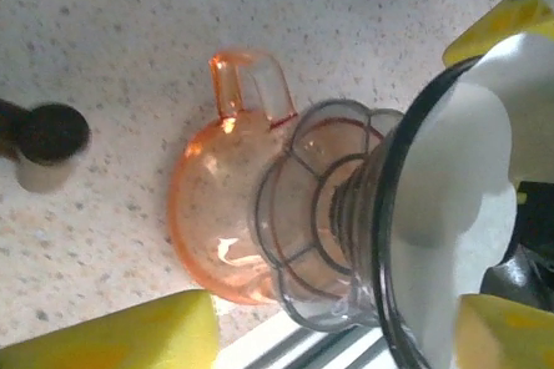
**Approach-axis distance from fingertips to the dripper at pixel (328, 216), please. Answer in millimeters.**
81 mm

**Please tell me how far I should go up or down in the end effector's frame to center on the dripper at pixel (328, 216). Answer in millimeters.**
34 mm down

